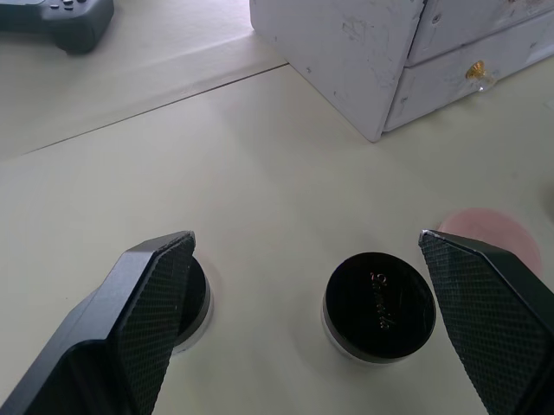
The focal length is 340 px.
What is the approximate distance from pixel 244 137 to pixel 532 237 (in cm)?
19.9

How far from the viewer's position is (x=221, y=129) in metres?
0.27

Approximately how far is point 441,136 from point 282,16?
157 millimetres

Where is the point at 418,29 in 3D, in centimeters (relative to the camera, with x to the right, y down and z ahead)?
(7.4, -9.1, 17.7)

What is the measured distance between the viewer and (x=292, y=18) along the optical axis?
0.872 ft

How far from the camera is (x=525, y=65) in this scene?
0.953 feet

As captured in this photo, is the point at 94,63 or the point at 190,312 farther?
the point at 94,63

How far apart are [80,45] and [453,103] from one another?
13.13 inches

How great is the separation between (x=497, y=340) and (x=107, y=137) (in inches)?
10.92

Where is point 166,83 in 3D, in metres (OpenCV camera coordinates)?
(-0.097, -0.109, 0.305)

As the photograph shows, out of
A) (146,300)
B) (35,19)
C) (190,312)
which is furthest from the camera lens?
(35,19)

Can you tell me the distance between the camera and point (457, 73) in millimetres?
234

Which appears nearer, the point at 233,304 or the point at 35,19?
the point at 233,304

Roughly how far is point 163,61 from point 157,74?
0.02m

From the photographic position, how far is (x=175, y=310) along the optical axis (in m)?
0.08

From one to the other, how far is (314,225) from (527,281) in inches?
5.92

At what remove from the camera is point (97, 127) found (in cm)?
27.2

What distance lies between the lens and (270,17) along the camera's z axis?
11.72 inches

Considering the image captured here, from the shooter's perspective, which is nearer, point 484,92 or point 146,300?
point 146,300

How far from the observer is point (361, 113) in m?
0.24

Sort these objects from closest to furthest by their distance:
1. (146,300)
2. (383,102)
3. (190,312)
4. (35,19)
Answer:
(146,300) < (190,312) < (383,102) < (35,19)

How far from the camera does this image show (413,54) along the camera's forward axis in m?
0.19

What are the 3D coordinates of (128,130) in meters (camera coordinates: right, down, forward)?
(-0.116, -0.059, 0.271)
